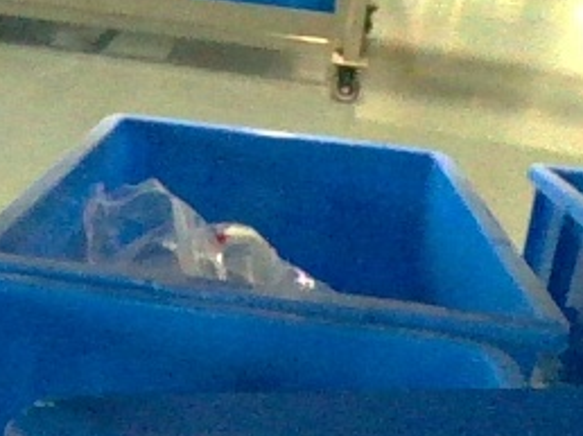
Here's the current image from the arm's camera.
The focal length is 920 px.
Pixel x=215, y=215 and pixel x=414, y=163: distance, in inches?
8.3 in
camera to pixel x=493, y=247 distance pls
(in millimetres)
660 mm
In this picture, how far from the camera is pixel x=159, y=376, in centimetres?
49.5 cm
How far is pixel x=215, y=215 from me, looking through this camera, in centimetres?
96.2 cm
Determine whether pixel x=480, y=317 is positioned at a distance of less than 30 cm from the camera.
No
